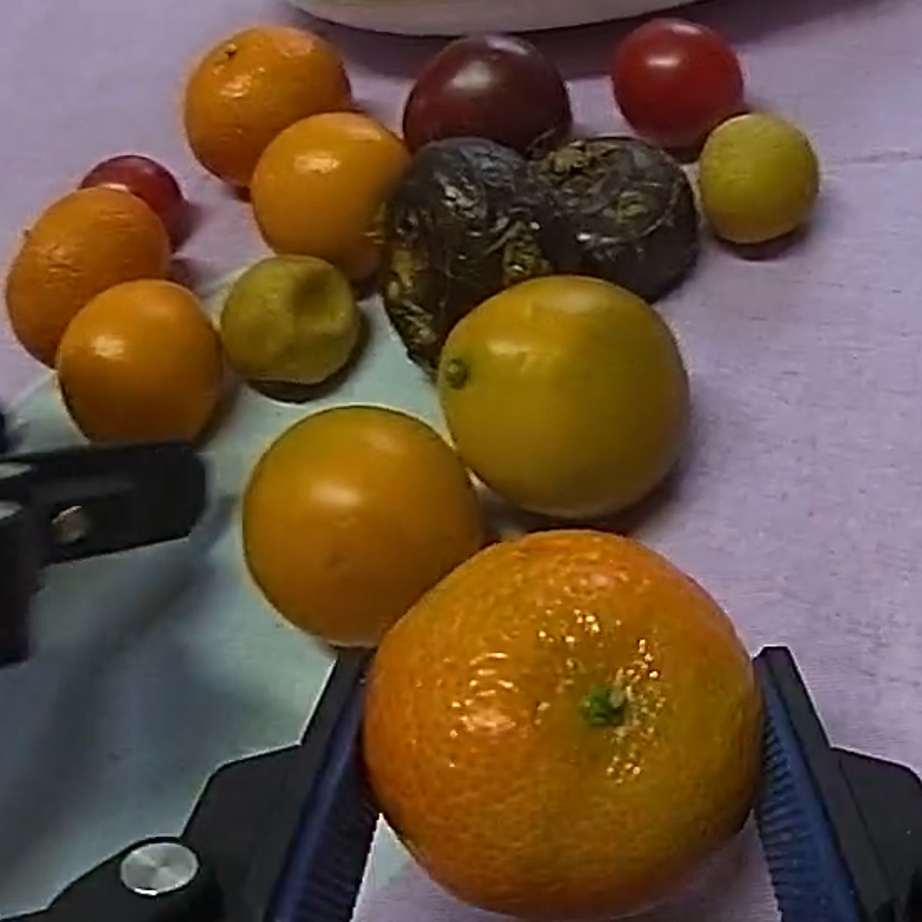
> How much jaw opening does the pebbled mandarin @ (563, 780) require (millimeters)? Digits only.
41
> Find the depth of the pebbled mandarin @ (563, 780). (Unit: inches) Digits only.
3.7
